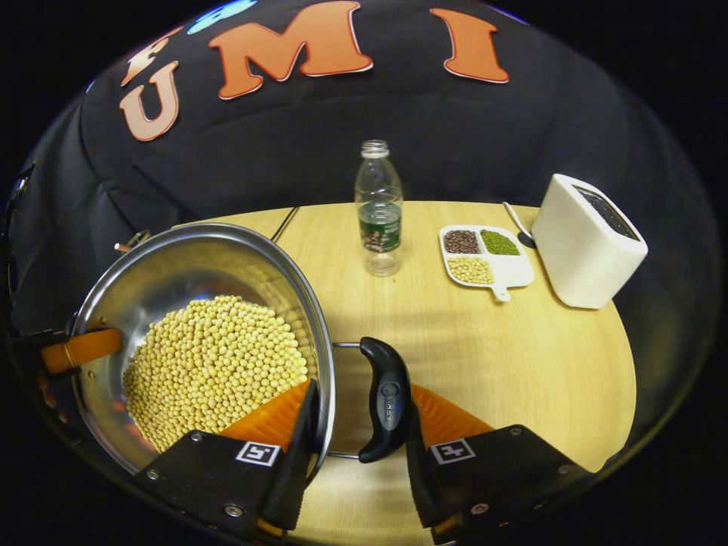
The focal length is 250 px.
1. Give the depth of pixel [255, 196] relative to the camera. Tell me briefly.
About 58.1cm.
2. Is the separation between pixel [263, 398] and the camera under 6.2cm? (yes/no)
No
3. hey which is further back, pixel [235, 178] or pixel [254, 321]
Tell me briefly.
Farther: pixel [235, 178]
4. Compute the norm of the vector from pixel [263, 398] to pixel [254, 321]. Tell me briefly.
My estimate is 7.6cm.
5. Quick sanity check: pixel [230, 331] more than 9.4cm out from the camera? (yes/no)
Yes
